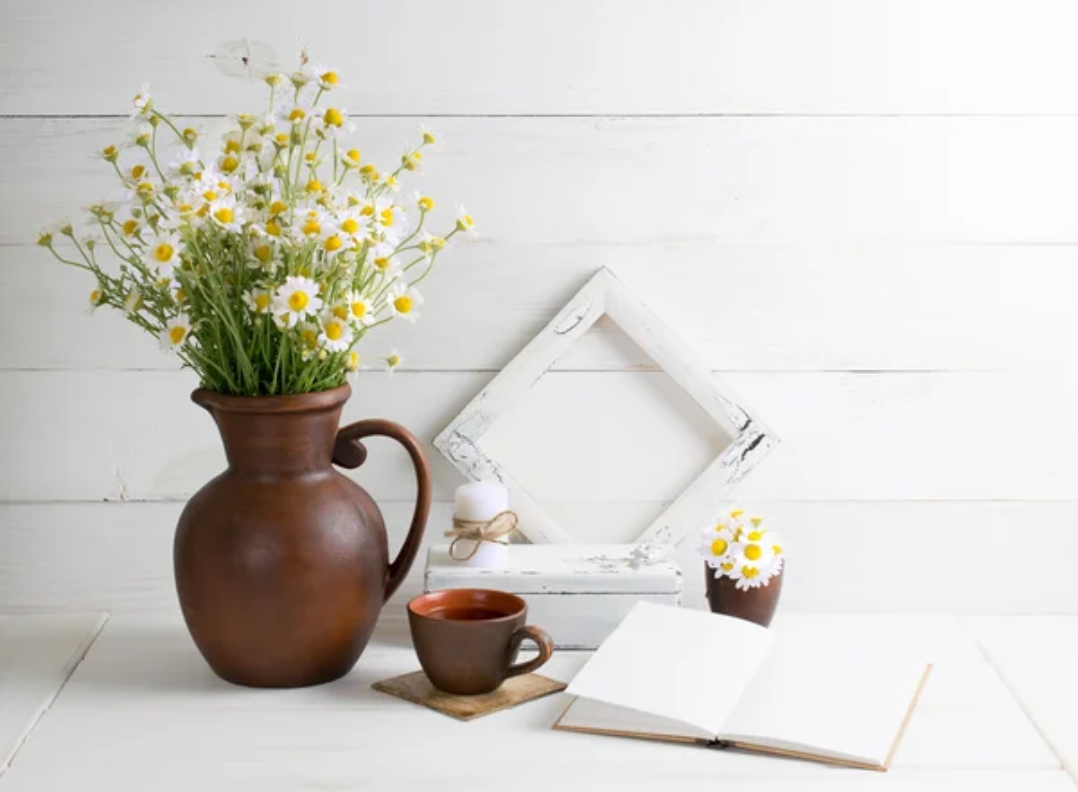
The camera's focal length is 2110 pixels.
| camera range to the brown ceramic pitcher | 146cm |
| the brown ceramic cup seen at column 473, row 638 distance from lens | 145cm |
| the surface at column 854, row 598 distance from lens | 174cm |
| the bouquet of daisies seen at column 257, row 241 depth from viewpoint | 143cm |
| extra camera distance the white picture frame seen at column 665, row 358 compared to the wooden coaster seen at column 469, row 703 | 23cm |
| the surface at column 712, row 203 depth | 169cm |
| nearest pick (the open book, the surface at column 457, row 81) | the open book |
